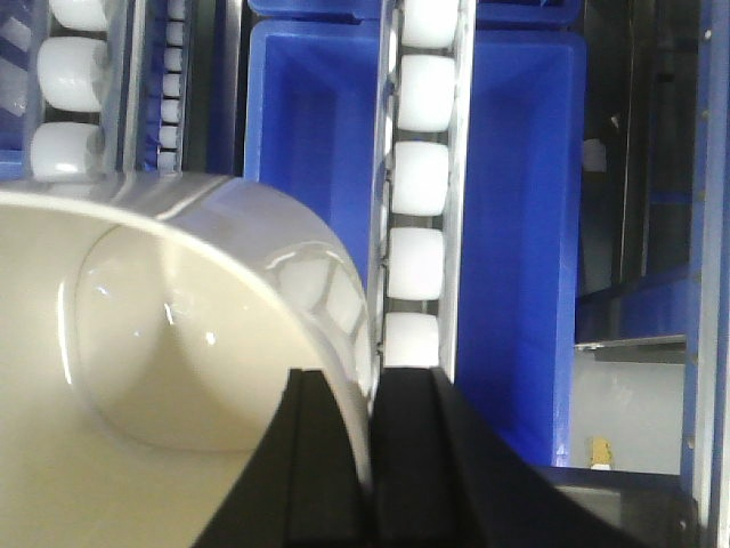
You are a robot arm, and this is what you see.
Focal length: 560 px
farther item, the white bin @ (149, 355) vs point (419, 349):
Point (419, 349)
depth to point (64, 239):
5.9 inches
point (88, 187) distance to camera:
4.1 inches
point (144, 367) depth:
6.6 inches
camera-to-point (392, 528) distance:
3.0 inches
